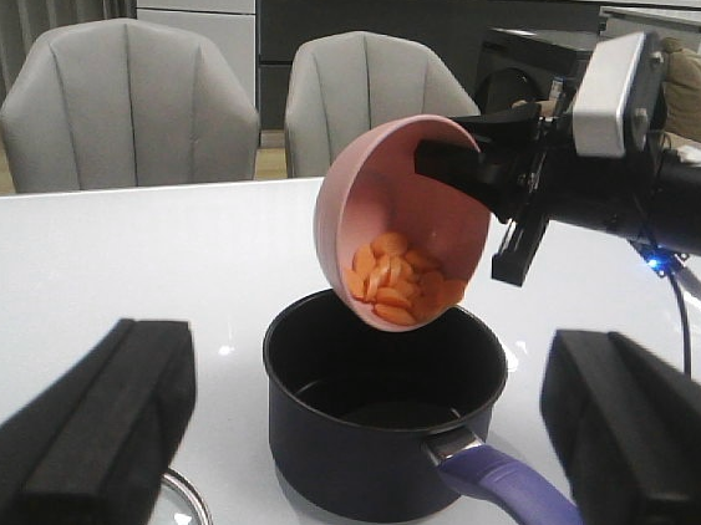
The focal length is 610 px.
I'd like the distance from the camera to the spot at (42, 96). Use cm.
115.4 cm
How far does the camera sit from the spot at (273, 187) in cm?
92.4 cm
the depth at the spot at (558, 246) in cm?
80.2 cm
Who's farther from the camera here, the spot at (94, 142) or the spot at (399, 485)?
the spot at (94, 142)
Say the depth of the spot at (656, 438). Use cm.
8.1 cm
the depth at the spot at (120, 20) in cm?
127.7 cm
